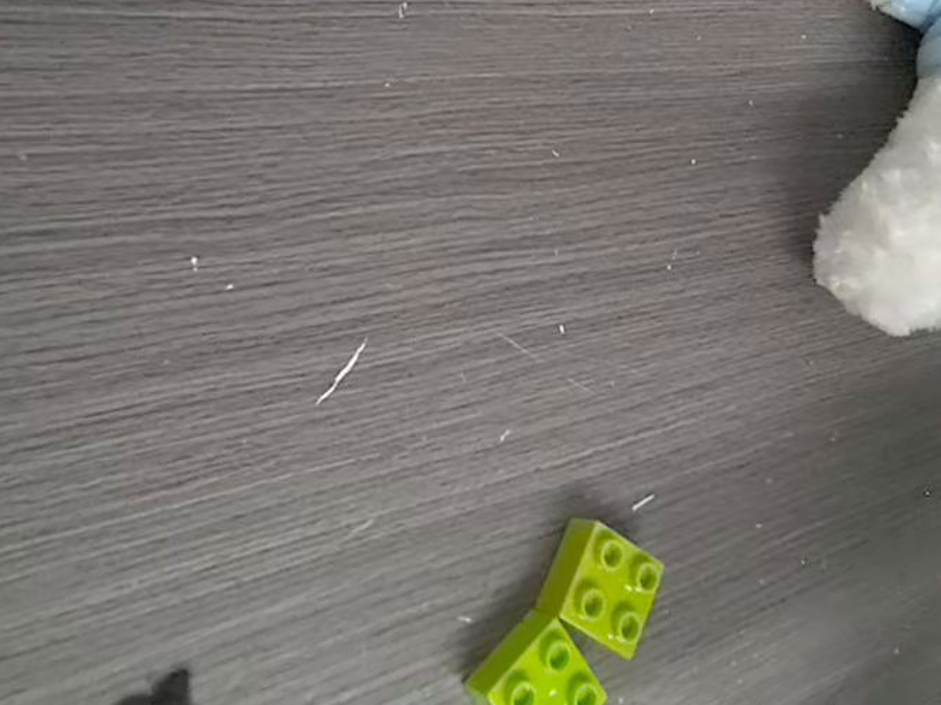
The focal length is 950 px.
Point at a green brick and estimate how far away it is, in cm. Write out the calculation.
Position in the image: (599, 589)
Edge pixels: (552, 566), (651, 605)
Apparent size = sqrt((651 - 552)**2 + (605 - 566)**2) = 106 px
True size ~ 3.7 cm
Depth = focal length * true size / apparent size = 950 * 3.7 / 106 = 33.2 cm
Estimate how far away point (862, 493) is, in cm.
40.8
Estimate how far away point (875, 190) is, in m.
0.374
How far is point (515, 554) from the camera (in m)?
0.326
